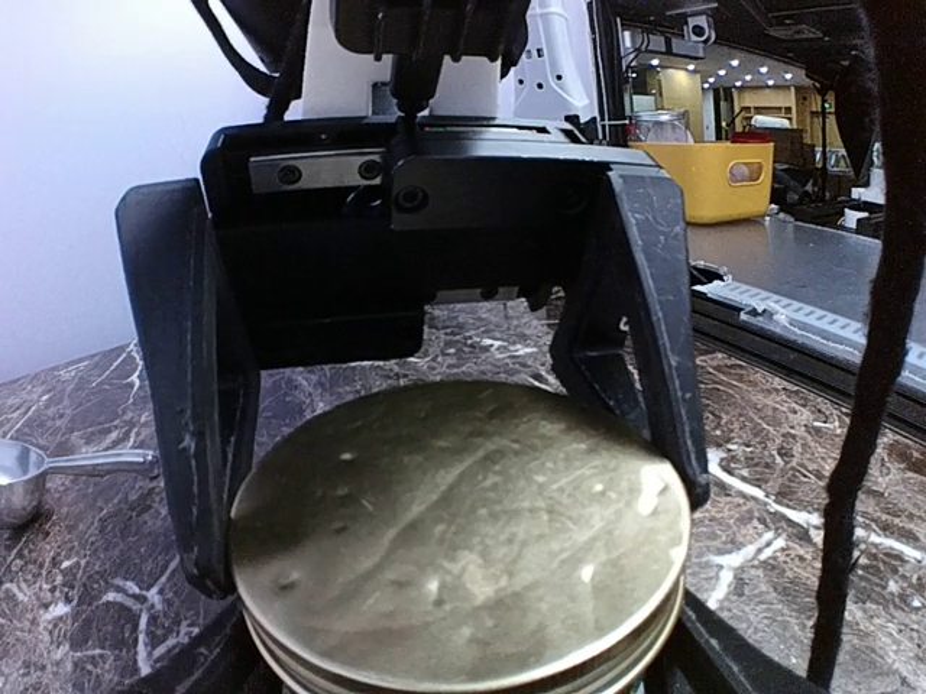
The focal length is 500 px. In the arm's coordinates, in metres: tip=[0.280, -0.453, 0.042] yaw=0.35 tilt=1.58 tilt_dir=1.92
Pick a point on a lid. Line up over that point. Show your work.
Lid: pixel (449, 535)
Going straight down, the gripper lands at: (463, 612)
Error right in the image ≈ -0.001 m
Error up in the image ≈ -0.007 m (as if seen from straight overhead; perspective puts the point's pixel above the landing spot)
Image right, in the arm's axes = (cos(yaw), sin(yaw)) = (cos(0.35), sin(0.35)) = (0.939, 0.343)
Image up, in the arm's axes = (-sin(yaw), cos(yaw)) = (-0.343, 0.939)
Move = error right × image right + error up × image up = -0.001 × (0.939, 0.343) + (-0.007) × (-0.343, 0.939) = (0.001, -0.007) m
New position = tip + move = (0.280, -0.453) + (0.001, -0.007) = (0.281, -0.460) m
Length of the move = √(0.001² + (-0.007)²) = 0.007 m
Lined up already (within 0.02 m)? 0.007 < 0.02, so yes
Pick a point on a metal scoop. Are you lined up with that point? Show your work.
Metal scoop: pixel (23, 463)
Going straight down, the gripper lands at: (463, 612)
Error right in the image ≈ -0.240 m
Error up in the image ≈ 0.092 m
Image right, in the arm's axes = (cos(yaw), sin(yaw)) = (cos(0.35), sin(0.35)) = (0.939, 0.343)
Image up, in the arm's axes = (-sin(yaw), cos(yaw)) = (-0.343, 0.939)
Move = error right × image right + error up × image up = -0.240 × (0.939, 0.343) + 0.092 × (-0.343, 0.939) = (-0.257, 0.004) m
New position = tip + move = (0.280, -0.453) + (-0.257, 0.004) = (0.023, -0.449) m
Length of the move = √((-0.257)² + 0.004²) = 0.257 m
Lined up (within 0.02 m)? 0.257 ≥ 0.02, so no
